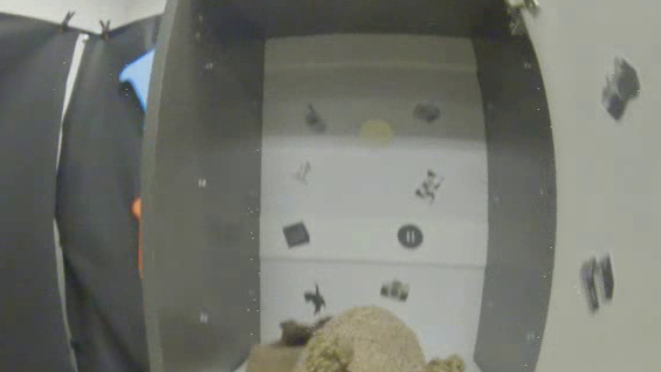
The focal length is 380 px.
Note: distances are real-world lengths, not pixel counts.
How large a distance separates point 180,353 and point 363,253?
326 millimetres

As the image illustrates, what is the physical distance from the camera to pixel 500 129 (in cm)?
49.7

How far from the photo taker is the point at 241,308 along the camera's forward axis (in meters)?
0.48

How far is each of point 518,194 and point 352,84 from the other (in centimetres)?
33.1

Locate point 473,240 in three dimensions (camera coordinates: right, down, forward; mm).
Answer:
(219, 84, 545)

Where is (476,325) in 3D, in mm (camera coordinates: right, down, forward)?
(235, 233, 518)

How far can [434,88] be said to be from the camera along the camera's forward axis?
59.3 cm

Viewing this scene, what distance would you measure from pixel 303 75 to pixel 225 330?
0.48m

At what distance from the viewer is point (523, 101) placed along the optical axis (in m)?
0.40

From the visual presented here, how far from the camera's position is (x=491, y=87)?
516mm

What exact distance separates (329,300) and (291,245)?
11.5cm

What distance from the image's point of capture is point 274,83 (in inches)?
24.83

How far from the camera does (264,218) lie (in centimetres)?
59.3

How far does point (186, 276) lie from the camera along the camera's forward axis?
0.35 meters
